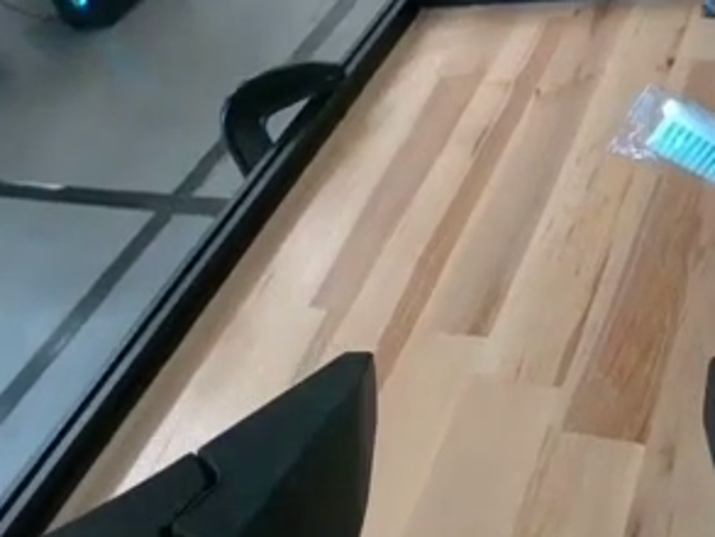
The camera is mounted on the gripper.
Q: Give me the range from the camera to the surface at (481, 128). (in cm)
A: 52
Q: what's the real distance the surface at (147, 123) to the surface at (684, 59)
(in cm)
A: 243
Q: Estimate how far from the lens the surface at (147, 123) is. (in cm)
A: 273
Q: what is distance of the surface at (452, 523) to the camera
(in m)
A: 0.33
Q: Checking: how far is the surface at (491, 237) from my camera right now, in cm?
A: 45
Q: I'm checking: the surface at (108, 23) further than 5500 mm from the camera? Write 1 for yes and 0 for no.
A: 0
